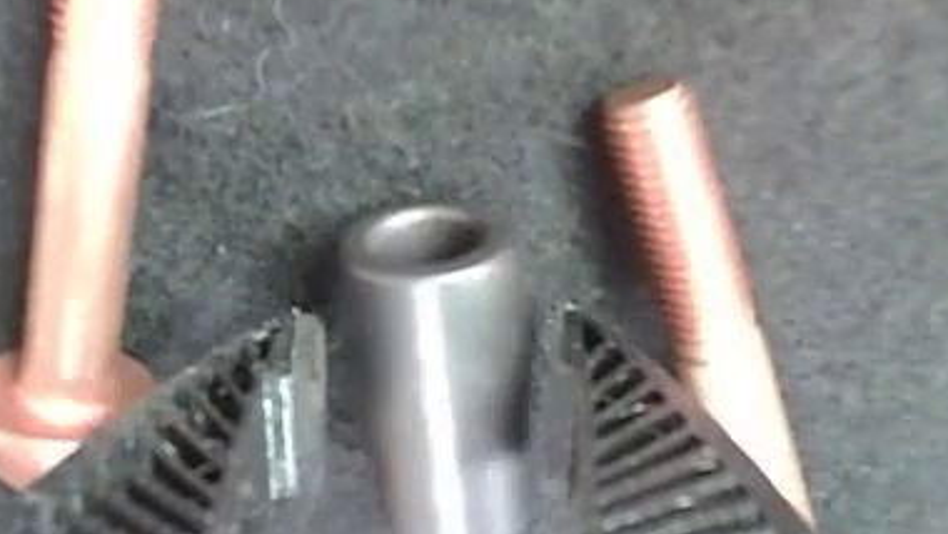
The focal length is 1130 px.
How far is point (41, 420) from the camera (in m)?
0.136
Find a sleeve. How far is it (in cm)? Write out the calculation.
Pixel: (435, 432)
Edges: (362, 396), (531, 362)
Apparent size = sqrt((531 - 362)^2 + (396 - 362)^2) = 172 px
Actual size ≈ 1.9 cm
Distance = focal length * actual size / apparent size = 1130 * 1.9 / 172 = 12.5 cm
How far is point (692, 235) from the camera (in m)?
0.132
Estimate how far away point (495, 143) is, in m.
0.134
